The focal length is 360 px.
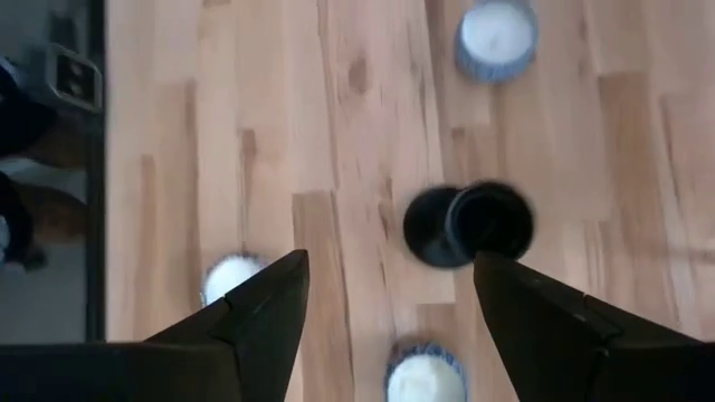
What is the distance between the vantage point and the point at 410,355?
270 mm

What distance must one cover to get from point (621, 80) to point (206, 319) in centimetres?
36.1

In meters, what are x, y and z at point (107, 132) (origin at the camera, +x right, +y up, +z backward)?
(-0.256, 0.070, -0.357)

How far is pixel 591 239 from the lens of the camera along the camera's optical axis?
0.962 ft

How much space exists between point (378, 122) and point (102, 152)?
0.275 metres

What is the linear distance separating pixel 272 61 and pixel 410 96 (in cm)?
13.6

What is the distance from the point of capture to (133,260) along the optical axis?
0.341 m

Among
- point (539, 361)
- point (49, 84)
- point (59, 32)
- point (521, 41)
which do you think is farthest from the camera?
point (59, 32)

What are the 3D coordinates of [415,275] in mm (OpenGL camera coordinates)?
(42, -62, -308)

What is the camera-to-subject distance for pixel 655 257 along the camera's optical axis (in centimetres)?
28.6

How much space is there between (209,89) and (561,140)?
0.323 meters

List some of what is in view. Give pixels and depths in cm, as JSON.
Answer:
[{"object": "holder", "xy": [467, 223], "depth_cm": 14.7}]

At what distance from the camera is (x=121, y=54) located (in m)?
0.364

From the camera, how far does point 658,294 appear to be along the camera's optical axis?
0.284 m

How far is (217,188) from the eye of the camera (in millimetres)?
337

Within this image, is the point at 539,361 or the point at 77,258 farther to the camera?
the point at 77,258

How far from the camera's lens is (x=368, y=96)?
0.327 m

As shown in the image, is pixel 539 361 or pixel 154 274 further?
pixel 154 274
